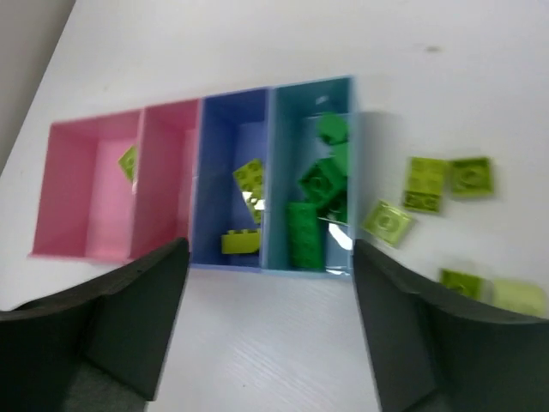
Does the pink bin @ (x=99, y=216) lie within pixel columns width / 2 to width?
No.
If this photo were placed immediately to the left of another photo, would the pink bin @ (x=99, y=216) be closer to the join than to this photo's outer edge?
No.
